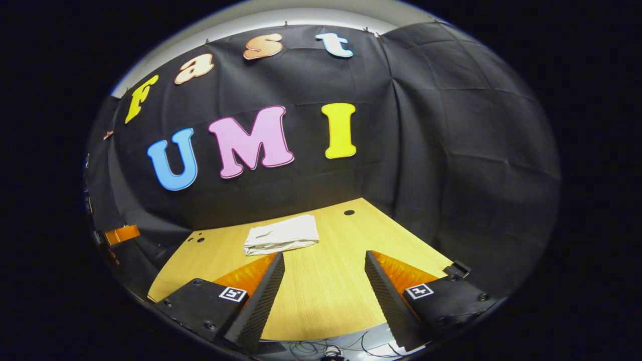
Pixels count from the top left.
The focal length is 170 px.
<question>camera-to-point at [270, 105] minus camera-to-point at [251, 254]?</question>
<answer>Around 93 millimeters.</answer>
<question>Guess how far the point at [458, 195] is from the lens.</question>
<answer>Around 571 millimeters.</answer>
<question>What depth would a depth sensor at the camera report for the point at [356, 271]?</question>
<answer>Around 404 millimeters.</answer>
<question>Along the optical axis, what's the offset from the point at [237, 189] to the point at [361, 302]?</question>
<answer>Around -427 millimeters.</answer>
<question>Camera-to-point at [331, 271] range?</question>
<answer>Around 425 millimeters.</answer>
